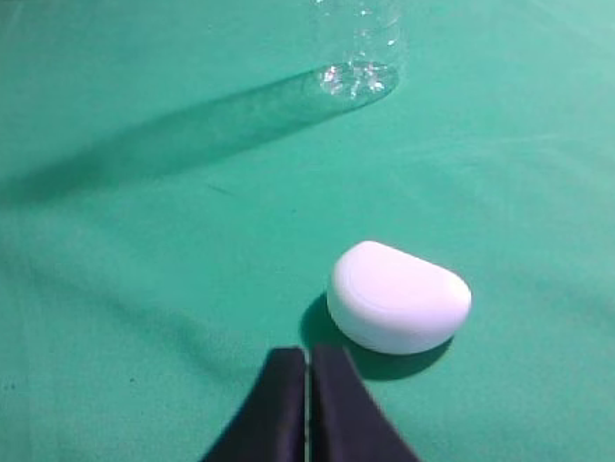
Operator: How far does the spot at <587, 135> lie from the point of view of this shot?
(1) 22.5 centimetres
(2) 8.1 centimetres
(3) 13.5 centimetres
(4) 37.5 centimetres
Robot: (4)
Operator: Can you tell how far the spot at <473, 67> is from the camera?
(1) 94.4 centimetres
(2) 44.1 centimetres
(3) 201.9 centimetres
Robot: (2)
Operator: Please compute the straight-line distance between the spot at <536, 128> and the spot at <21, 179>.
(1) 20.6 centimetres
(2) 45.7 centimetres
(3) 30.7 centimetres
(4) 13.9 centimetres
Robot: (3)
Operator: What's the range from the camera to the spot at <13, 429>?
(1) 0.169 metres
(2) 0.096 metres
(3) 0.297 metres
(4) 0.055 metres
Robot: (3)
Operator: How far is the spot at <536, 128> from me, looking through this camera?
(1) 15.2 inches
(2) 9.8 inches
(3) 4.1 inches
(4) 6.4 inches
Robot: (1)
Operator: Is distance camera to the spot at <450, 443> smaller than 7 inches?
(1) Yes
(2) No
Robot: (2)
